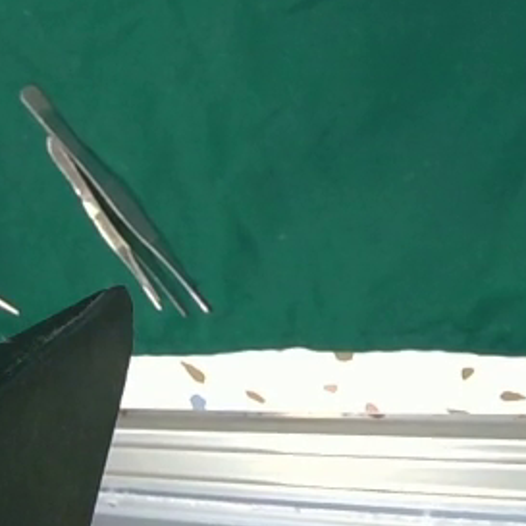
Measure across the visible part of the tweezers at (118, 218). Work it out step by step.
Real span ≈ 13.7 cm
Edge pixels: (28, 88), (184, 313)
Span in the image = √((184 − 28)² + (313 − 88)²) = 274 px
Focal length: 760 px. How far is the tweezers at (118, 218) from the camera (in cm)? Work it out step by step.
Distance from the camera = focal length × real span / span in the image = 760 × 13.7 / 274 = 38.0 cm
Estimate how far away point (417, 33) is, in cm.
28.0
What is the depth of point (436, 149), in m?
0.304
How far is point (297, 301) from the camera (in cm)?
37.4
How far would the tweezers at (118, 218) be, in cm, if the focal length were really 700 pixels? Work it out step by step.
Distance from the camera = focal length × real span / span in the image = 700 × 13.7 / 274 = 35.0 cm
